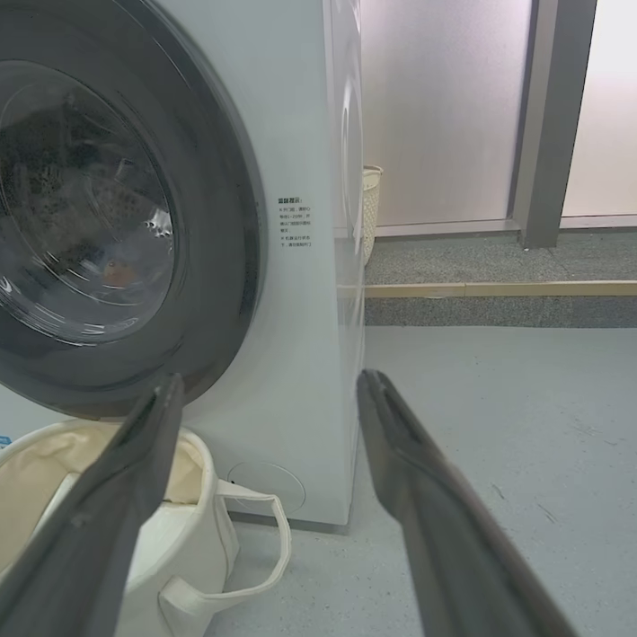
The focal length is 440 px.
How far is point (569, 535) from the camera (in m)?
0.585
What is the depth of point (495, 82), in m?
1.117
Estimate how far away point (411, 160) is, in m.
1.258
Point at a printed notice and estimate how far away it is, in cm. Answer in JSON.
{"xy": [294, 212], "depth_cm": 40.9}
